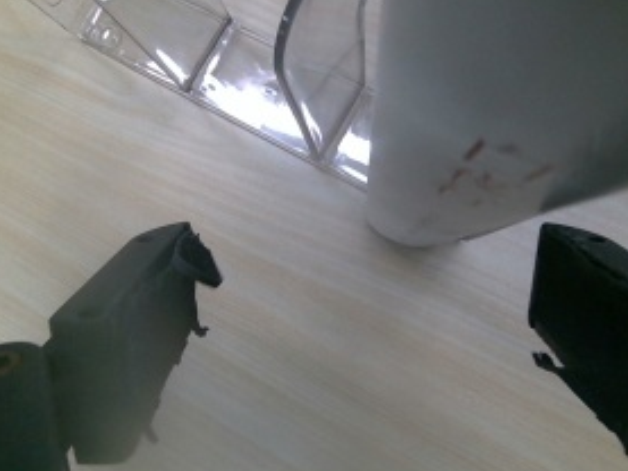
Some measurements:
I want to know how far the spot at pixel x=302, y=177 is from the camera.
248 millimetres
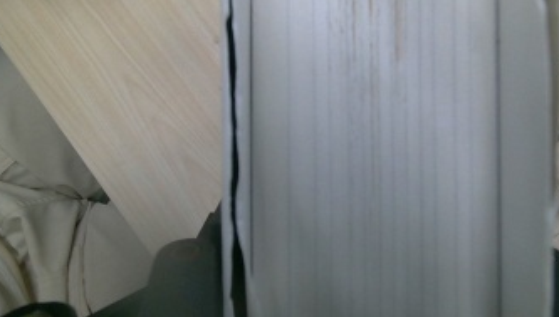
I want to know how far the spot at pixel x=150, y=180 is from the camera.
306 millimetres
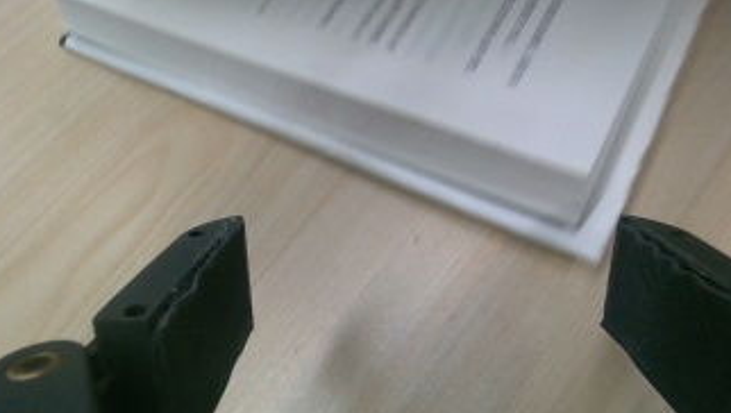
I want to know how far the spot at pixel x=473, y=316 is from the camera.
132 millimetres
